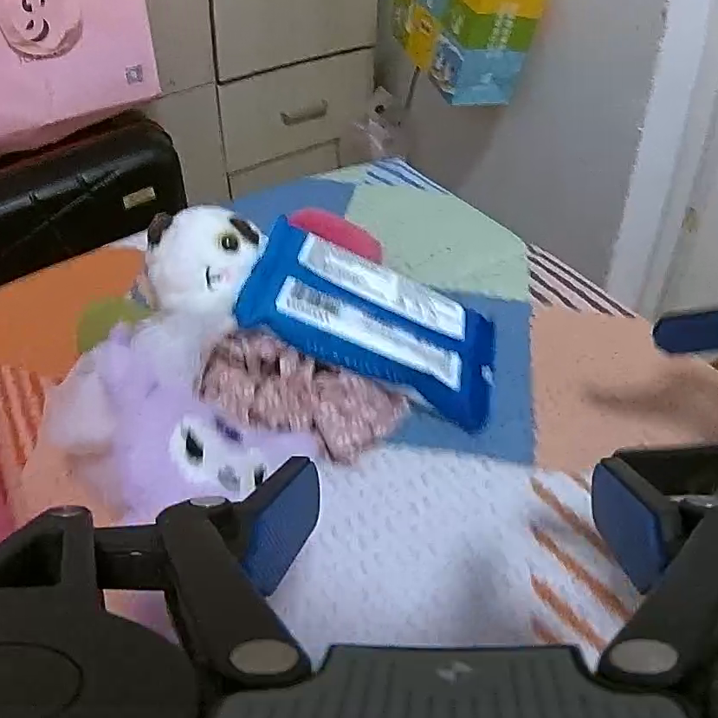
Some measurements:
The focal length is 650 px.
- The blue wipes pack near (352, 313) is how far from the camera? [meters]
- The blue wipes pack near (352, 313) is at a depth of 0.302 meters.
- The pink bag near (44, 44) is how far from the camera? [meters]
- The pink bag near (44, 44) is at a depth of 0.700 meters.
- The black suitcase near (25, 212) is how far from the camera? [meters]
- The black suitcase near (25, 212) is at a depth of 0.719 meters.
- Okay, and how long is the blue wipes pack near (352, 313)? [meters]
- Based on the photo, the length of the blue wipes pack near (352, 313) is estimated at 0.128 meters.
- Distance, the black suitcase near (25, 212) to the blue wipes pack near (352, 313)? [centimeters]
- Between the black suitcase near (25, 212) and the blue wipes pack near (352, 313), the distance is 67.9 centimeters.
